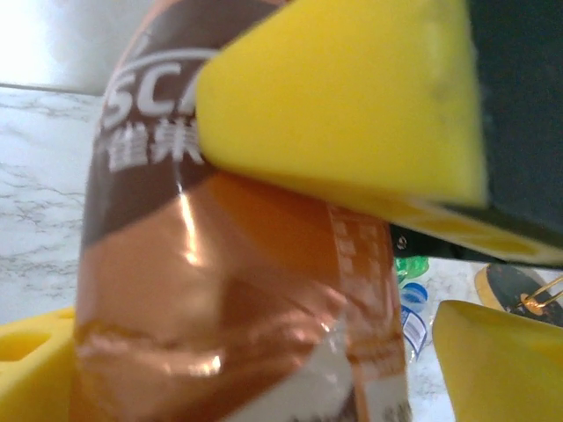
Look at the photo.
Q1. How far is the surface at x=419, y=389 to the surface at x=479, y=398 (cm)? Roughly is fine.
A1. 32 cm

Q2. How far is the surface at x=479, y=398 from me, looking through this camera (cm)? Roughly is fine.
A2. 7 cm

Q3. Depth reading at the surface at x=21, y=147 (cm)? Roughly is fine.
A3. 37 cm

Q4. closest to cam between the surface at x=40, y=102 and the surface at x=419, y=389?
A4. the surface at x=419, y=389

